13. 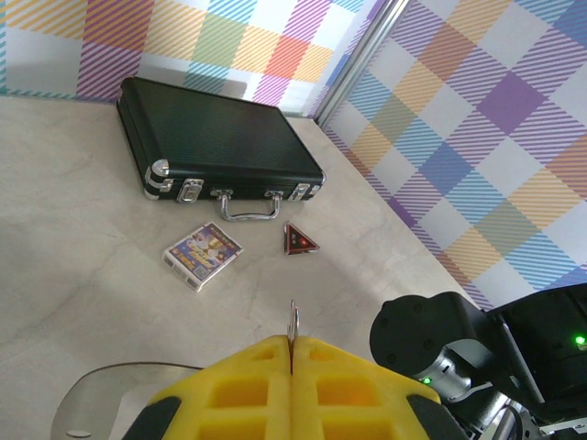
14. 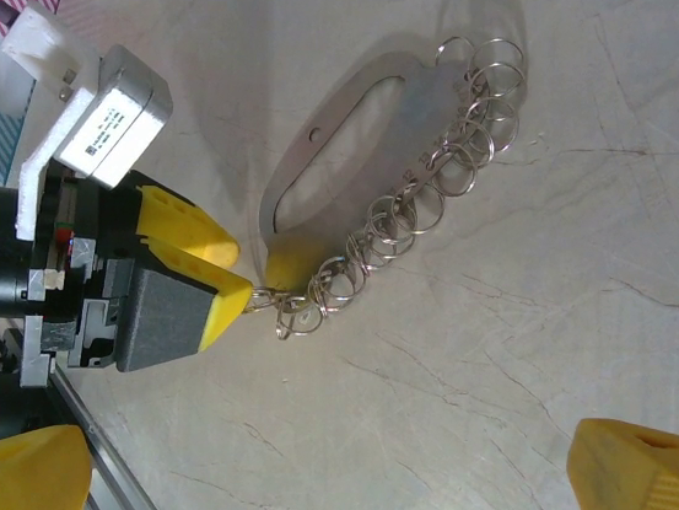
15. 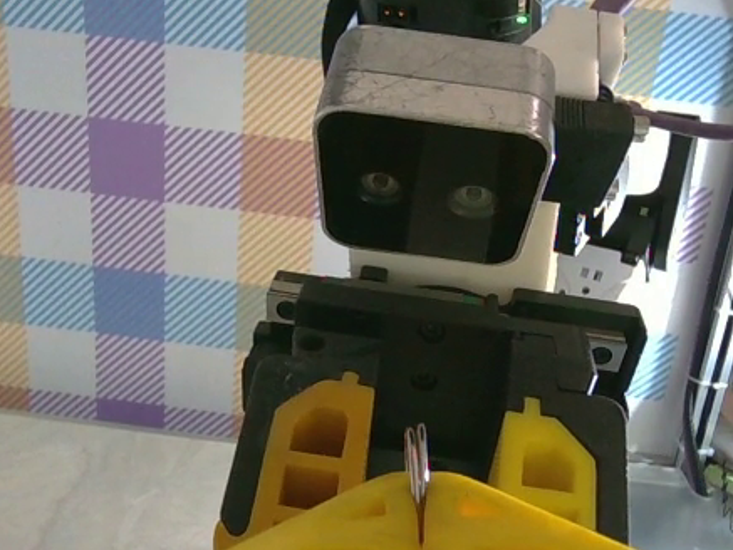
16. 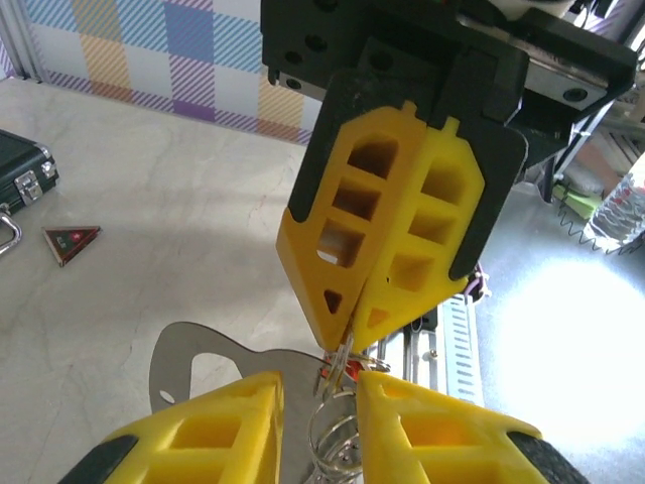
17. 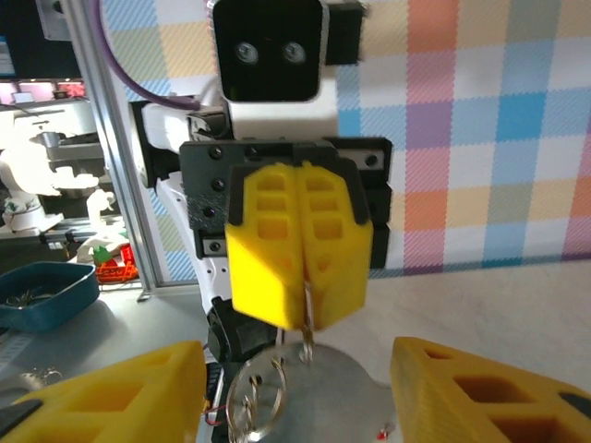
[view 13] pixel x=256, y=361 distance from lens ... 7.7 cm
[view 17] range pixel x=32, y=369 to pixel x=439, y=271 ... 79.9 cm
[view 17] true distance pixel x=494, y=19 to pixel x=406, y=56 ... 15.8 cm
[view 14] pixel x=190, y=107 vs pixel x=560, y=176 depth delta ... 16.1 cm
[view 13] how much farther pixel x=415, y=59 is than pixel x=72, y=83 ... 26.3 cm
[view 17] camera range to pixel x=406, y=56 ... 64.8 cm
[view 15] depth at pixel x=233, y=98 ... 73.2 cm
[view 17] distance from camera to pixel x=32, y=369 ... 58.8 cm
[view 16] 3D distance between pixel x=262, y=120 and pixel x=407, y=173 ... 74.5 cm
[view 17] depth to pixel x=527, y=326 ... 57.5 cm
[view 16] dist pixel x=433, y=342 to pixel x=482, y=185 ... 40.5 cm
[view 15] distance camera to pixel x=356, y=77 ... 11.7 cm
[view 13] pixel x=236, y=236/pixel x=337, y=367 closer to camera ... Pixel x=337, y=367
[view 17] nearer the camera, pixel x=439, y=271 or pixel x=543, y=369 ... Pixel x=543, y=369
